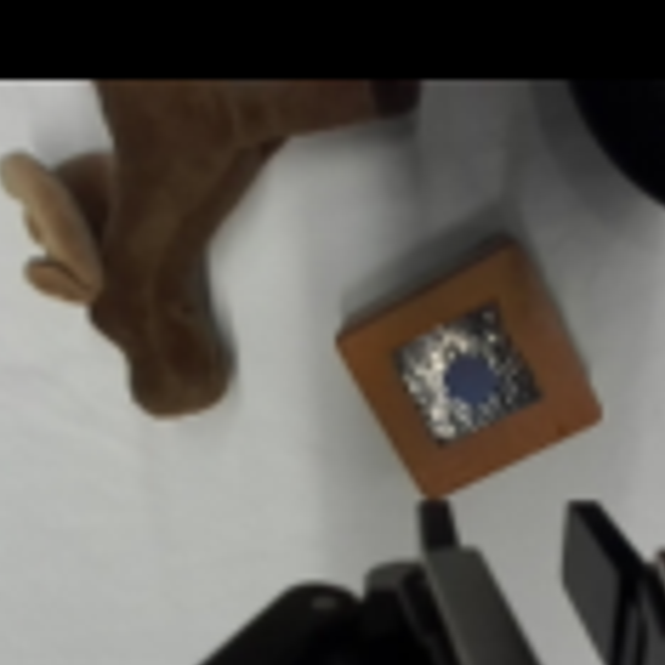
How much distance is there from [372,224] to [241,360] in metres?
0.094

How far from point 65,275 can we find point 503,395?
0.193 metres

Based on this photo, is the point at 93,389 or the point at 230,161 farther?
the point at 93,389

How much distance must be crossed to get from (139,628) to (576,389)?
0.286m

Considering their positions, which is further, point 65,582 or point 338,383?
point 65,582

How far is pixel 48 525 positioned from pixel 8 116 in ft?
0.690

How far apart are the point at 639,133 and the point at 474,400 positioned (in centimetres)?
12.9

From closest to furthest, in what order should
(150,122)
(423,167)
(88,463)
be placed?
1. (150,122)
2. (423,167)
3. (88,463)

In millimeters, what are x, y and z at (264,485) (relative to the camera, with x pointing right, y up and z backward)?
(-37, -83, -365)

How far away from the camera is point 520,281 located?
0.960 ft

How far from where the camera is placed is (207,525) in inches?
14.75

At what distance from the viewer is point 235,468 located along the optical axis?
1.199 feet

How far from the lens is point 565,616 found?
0.359 meters

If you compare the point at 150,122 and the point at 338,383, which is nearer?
the point at 150,122

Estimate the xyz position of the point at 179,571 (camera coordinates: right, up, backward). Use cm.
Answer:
(-8.8, -13.6, -38.3)

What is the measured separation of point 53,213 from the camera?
0.956 feet

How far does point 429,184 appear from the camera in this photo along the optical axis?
32.6 cm

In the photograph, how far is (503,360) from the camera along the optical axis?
0.984 feet

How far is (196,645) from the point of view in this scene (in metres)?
0.391

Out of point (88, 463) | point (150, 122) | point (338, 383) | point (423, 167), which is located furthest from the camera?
point (88, 463)

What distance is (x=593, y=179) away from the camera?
1.038ft

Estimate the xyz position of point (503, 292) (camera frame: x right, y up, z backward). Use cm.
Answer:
(7.3, 1.7, -29.4)

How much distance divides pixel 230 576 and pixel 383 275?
0.624ft
